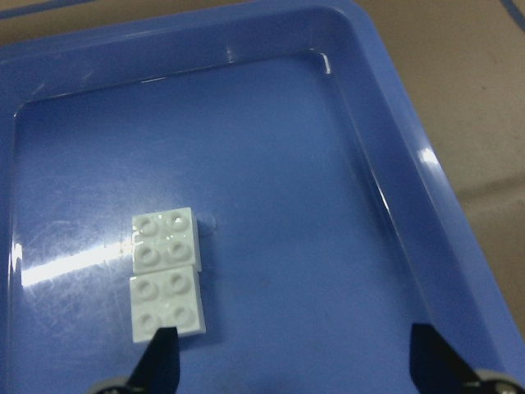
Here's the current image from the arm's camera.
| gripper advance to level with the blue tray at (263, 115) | 11 cm. |
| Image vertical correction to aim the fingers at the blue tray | Up. |
